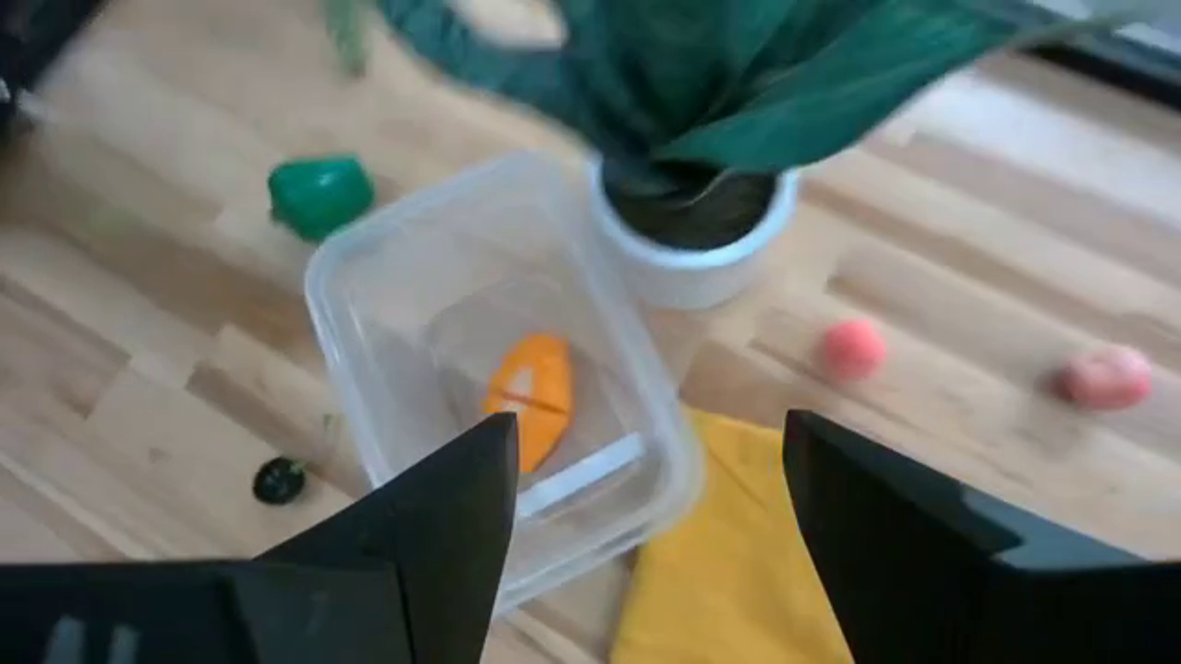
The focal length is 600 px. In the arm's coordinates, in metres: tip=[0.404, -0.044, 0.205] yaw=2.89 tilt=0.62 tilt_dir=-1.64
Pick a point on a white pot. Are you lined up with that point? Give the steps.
White pot: at (700, 242)
Where the gripper would land if it went straight down: (674, 462)
Error right in the image ≈ 0.015 m
Error up in the image ≈ 0.095 m
Image right, in the arm's axes = (cos(yaw), sin(yaw)) = (cos(2.89), sin(2.89)) = (-0.969, 0.249)
Image up, in the arm's axes = (-sin(yaw), cos(yaw)) = (-0.249, -0.969)
Move = error right × image right + error up × image up = 0.015 × (-0.969, 0.249) + 0.095 × (-0.249, -0.969) = (-0.038, -0.088) m
New position = tip + move = (0.404, -0.044) + (-0.038, -0.088) = (0.366, -0.132) m
Length of the move = √((-0.038)² + (-0.088)²) = 0.096 m
Lined up (within 0.02 m)? 0.096 ≥ 0.02, so no
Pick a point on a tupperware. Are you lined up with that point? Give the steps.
Tupperware: at (484, 351)
Where the gripper would land if it went straight down: (674, 462)
Error right in the image ≈ -0.103 m
Error up in the image ≈ 0.062 m
Image right, in the arm's axes = (cos(yaw), sin(yaw)) = (cos(2.89), sin(2.89)) = (-0.969, 0.249)
Image up, in the arm's axes = (-sin(yaw), cos(yaw)) = (-0.249, -0.969)
Move = error right × image right + error up × image up = -0.103 × (-0.969, 0.249) + 0.062 × (-0.249, -0.969) = (0.084, -0.086) m
New position = tip + move = (0.404, -0.044) + (0.084, -0.086) = (0.488, -0.130) m
Length of the move = √(0.084² + (-0.086)²) = 0.120 m
Lined up (within 0.02 m)? 0.120 ≥ 0.02, so no
